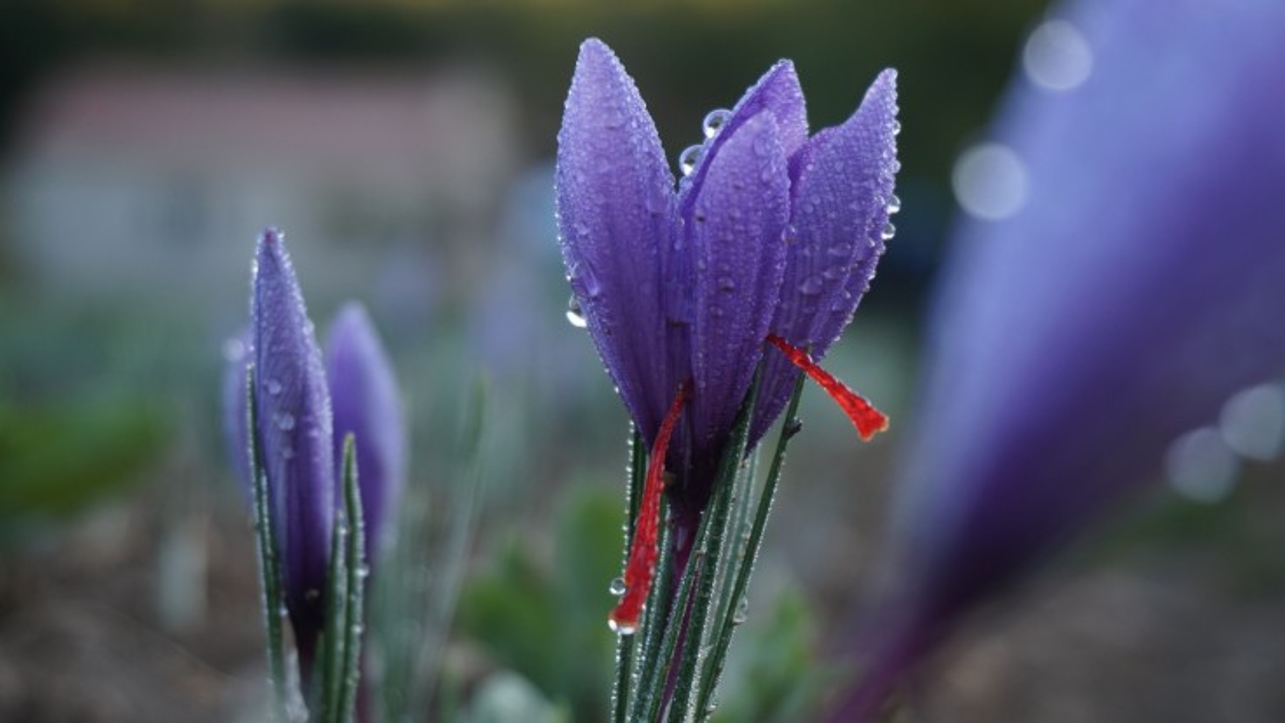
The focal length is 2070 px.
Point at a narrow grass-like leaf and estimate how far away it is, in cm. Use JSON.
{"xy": [334, 627], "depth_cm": 18.1}
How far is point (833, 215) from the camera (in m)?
0.168
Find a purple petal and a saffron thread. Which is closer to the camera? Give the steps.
Purple petal: at (292, 432), depth: about 18.5 cm
Saffron thread: at (646, 526), depth: about 16.3 cm
Depths: 16.3 < 18.5
Answer: saffron thread
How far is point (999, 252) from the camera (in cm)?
19.2
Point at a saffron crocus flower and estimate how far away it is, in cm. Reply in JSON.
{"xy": [714, 250], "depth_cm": 16.5}
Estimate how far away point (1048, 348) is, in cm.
19.1
